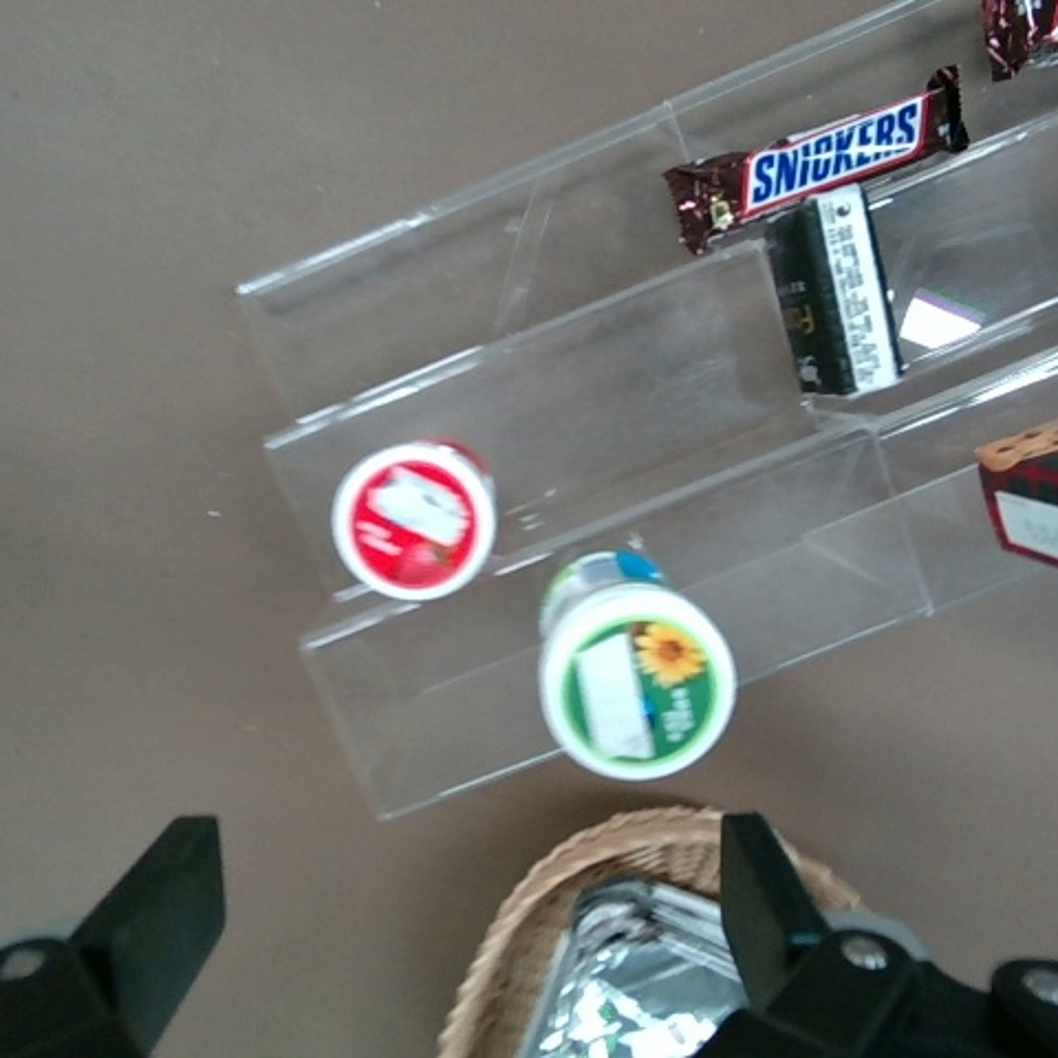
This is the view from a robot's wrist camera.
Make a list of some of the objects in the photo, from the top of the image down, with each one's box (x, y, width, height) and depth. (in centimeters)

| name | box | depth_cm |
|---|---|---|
| Snickers candy bar | [663, 66, 305, 187] | 40.3 |
| small black box | [767, 185, 137, 210] | 30.9 |
| white round container | [331, 441, 165, 161] | 29.3 |
| white round container | [540, 551, 196, 229] | 23.8 |
| wicker basket | [439, 809, 421, 249] | 45.9 |
| silver foil packet | [518, 879, 227, 179] | 43.0 |

